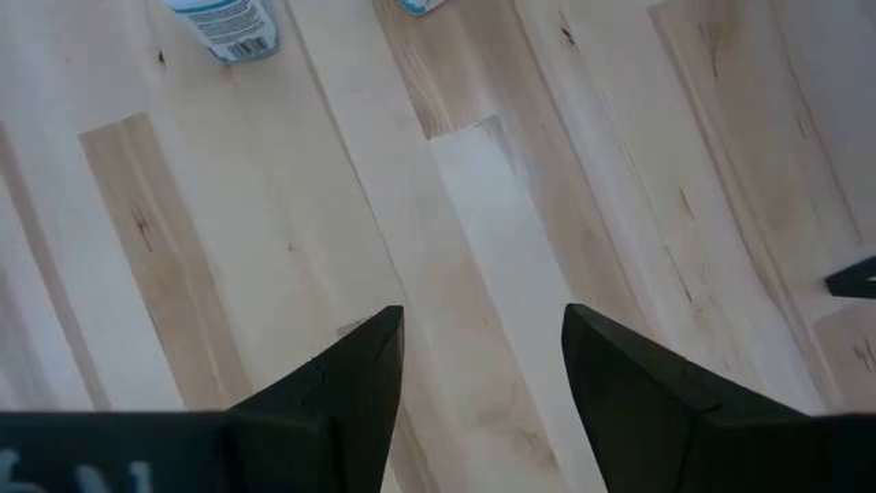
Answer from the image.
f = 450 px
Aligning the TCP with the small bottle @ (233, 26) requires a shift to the left.
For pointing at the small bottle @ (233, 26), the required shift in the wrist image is up.
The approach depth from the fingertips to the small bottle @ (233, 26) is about 0.141 meters.
